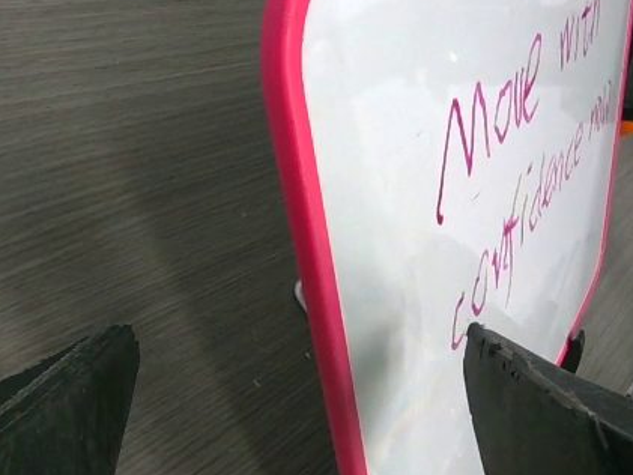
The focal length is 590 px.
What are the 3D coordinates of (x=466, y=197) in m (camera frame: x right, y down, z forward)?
(0.047, -0.012, 0.188)

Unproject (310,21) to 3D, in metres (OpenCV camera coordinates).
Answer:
(-0.001, -0.038, 0.107)

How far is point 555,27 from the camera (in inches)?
9.44

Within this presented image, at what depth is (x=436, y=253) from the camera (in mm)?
176

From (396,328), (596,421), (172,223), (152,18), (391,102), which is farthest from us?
(152,18)

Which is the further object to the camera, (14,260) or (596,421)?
(14,260)

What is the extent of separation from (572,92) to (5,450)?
0.275 m

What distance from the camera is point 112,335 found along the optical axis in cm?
13.5

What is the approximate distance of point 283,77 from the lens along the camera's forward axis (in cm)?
10.6

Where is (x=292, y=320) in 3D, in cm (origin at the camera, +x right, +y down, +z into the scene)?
(-1.2, 4.2, 29.6)

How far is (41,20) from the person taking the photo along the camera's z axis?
0.268m

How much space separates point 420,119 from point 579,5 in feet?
0.525

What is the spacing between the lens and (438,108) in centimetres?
16.1

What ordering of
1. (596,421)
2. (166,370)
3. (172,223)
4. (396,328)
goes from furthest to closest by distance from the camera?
(172,223)
(166,370)
(396,328)
(596,421)

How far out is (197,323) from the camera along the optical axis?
263mm

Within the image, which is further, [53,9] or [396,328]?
[53,9]

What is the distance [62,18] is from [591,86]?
0.267 metres

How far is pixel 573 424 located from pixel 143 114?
246 millimetres

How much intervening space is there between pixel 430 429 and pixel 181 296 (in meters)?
0.125

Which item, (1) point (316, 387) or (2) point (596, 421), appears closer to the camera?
(2) point (596, 421)

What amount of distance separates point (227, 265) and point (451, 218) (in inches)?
5.30

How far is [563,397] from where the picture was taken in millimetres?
96

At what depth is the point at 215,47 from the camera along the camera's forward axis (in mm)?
330
